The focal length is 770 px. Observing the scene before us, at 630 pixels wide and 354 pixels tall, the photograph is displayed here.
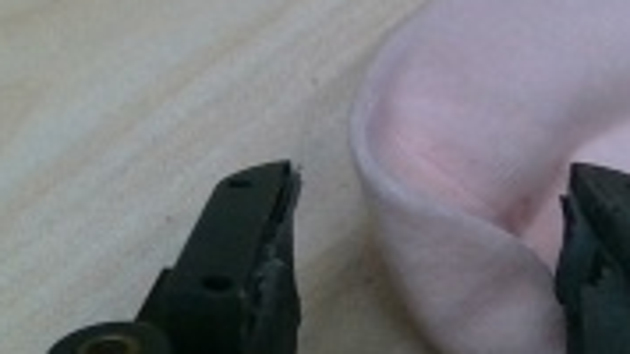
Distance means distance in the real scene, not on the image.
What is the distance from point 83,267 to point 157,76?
34 mm

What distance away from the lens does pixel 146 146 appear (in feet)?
0.426

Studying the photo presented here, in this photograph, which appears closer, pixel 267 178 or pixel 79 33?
pixel 267 178

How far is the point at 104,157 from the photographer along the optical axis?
5.12 inches

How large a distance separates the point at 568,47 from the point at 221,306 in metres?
0.059

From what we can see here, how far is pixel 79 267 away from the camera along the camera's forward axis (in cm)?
12.5

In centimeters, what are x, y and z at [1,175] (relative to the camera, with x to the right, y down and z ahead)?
(-5.2, 0.0, 13.1)

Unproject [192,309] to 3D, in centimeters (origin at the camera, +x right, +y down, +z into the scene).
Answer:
(-1.1, 1.3, 7.3)

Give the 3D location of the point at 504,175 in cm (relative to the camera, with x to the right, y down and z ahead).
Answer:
(2.5, 0.0, 10.0)

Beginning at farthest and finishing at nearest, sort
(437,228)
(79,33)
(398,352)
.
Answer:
1. (79,33)
2. (398,352)
3. (437,228)

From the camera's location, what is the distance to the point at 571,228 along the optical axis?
0.304 ft

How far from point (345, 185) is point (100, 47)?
50 mm

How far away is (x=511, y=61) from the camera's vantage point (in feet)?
0.337

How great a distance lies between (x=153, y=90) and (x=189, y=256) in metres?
0.059

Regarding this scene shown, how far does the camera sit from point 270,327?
0.267 feet

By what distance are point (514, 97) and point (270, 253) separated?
0.040m

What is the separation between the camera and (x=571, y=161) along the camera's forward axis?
0.331 feet

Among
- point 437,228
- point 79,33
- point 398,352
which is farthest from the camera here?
point 79,33

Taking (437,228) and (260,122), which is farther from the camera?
(260,122)

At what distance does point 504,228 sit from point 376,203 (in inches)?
0.67

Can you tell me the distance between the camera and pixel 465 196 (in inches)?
3.94

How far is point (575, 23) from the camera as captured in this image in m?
0.102

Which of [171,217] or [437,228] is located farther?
[171,217]
